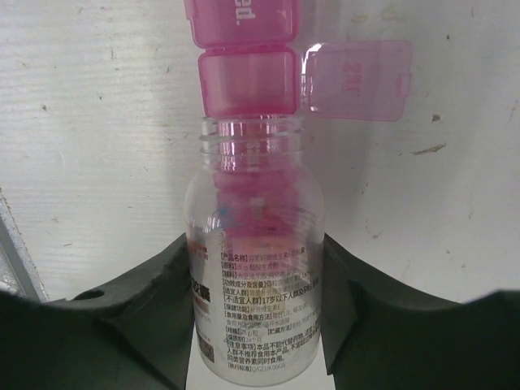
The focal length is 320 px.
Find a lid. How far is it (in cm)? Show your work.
Pixel: (224, 23)
Opposite edges: (192, 24), (298, 24)
Size in the image = 298 − 192 = 106 px
Real size ≈ 3.9 cm
Distance = focal length × real size ÷ size in the image = 320 × 3.9 ÷ 106 = 11.8 cm
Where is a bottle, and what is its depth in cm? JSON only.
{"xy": [255, 209], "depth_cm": 9.6}
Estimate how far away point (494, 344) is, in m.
0.038
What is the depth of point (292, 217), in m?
0.099
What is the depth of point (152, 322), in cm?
7.7
